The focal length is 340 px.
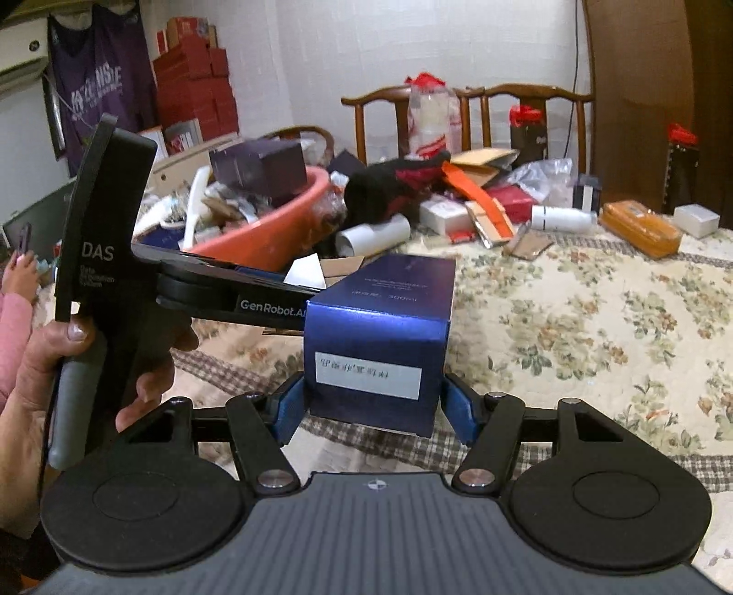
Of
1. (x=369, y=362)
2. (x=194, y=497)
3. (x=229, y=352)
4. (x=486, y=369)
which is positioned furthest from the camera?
(x=229, y=352)

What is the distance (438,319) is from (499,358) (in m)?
0.192

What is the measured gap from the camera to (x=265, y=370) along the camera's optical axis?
0.990ft

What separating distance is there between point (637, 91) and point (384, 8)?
1.092m

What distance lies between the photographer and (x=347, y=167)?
22.07 inches

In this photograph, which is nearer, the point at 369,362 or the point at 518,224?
the point at 369,362

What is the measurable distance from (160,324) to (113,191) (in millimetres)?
71

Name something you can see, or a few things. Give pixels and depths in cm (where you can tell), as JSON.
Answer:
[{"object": "shirt", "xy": [99, 83]}, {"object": "counter", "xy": [596, 321], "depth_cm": 28.7}, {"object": "box", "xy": [380, 339], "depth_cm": 10.9}, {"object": "worktop", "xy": [573, 321], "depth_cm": 29.5}]

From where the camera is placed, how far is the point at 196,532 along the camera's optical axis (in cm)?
3.8

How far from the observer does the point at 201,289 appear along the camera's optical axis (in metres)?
0.122

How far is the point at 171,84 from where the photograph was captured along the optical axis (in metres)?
1.244

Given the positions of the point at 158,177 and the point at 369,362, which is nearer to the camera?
the point at 369,362

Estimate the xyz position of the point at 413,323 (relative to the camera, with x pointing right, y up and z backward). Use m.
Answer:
(0.011, -0.008, -0.107)

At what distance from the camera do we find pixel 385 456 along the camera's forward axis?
21.2 cm

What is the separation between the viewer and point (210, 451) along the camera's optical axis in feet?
0.733

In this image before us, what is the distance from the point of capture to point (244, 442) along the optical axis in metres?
0.068

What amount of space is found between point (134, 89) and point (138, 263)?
2153 mm

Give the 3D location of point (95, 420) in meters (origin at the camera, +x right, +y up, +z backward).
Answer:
(-0.139, -0.060, -0.118)
